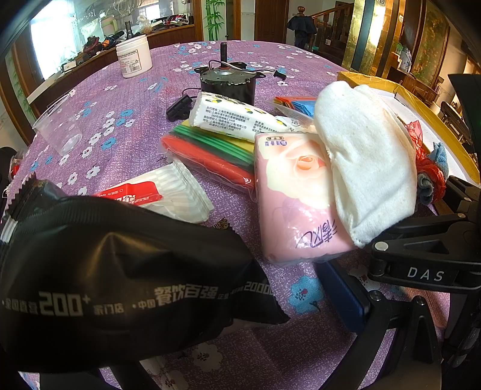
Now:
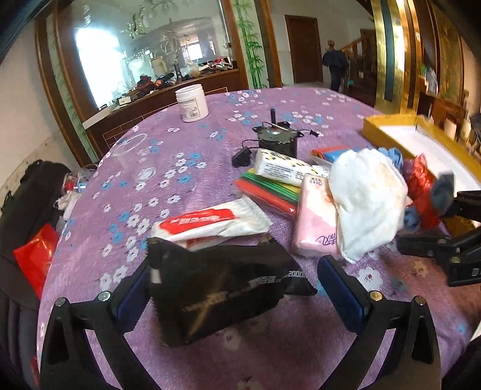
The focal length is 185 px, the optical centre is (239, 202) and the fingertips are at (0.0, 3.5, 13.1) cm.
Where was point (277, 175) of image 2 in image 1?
[223, 125]
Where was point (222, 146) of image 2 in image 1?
[156, 97]
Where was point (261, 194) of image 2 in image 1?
[199, 156]
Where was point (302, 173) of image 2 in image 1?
[263, 123]
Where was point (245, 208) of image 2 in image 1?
[176, 179]
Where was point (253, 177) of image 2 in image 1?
[188, 130]
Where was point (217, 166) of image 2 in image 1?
[145, 121]
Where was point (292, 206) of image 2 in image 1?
[247, 174]
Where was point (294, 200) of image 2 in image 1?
[250, 164]
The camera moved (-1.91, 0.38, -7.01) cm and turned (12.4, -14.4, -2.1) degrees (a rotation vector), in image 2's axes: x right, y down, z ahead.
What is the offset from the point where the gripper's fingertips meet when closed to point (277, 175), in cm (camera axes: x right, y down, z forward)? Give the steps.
Match in image 1: (223, 125)
Lens distortion: small
Without the rotation = (223, 125) rotated by (-12.4, 14.4, 2.1) degrees = (272, 169)
Disparity in y = 169 - 175 = -6 px, too small to triangulate
Depth by eye: about 19.9 cm
Right of the camera = (x - centre x) * depth / focal length = (277 - 239) * 19.9 / 185 = 4.1 cm
Down from the camera = (y - centre y) * depth / focal length = (175 - 202) * 19.9 / 185 = -2.9 cm
From the fingertips = (right, down, depth) - fingertips = (4.1, -2.9, 19.9) - (0.0, 3.5, 13.1) = (4.1, -6.4, 6.8) cm
Between the fingers? no
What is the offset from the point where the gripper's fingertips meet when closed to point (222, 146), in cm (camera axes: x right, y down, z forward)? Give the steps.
Match in image 1: (156, 97)
Lens distortion: too large to triangulate
Depth by eye: about 30.6 cm
Right of the camera: about -3.0 cm
Down from the camera: about -9.5 cm
From the fingertips = (right, down, depth) - fingertips = (-3.0, -9.5, 30.6) - (0.0, 3.5, 13.1) = (-3.0, -13.0, 17.5) cm
Between the fingers? no
